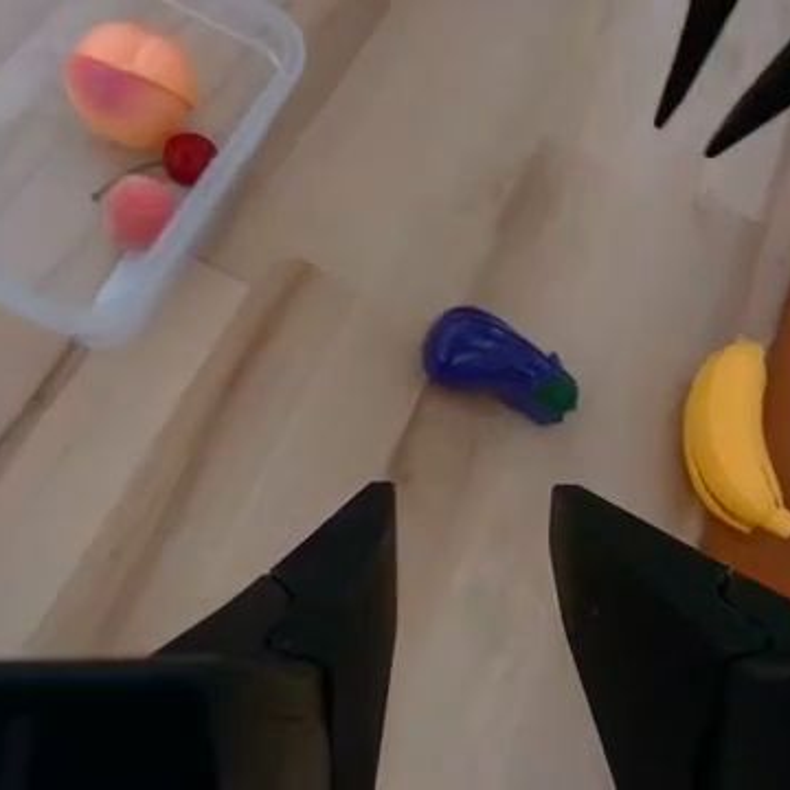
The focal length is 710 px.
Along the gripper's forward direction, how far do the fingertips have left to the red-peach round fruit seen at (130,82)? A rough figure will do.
Around 0.23 meters
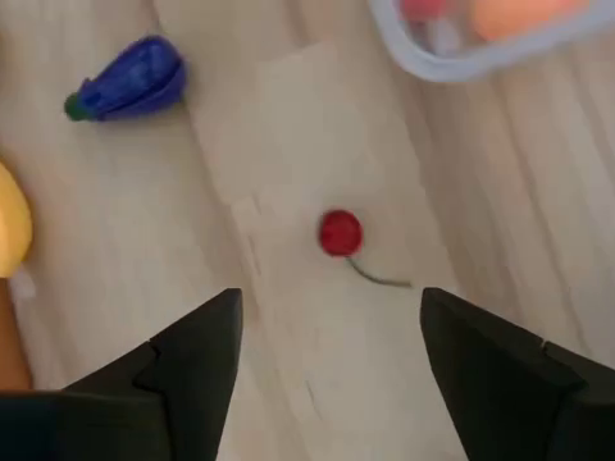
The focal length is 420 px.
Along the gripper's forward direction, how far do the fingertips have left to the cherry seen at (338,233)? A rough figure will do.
Around 0.11 meters
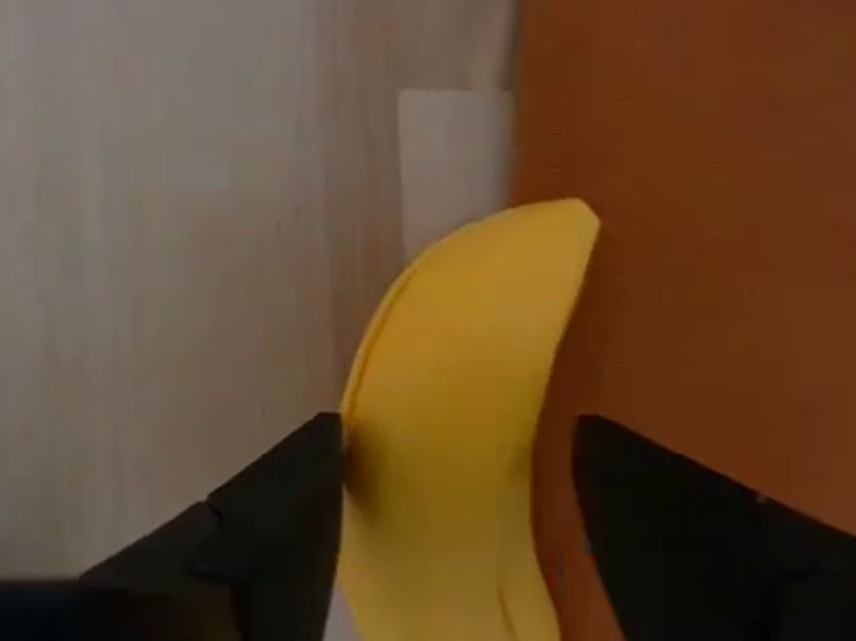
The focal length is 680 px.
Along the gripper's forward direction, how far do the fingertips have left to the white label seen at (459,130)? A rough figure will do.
Around 0.03 meters
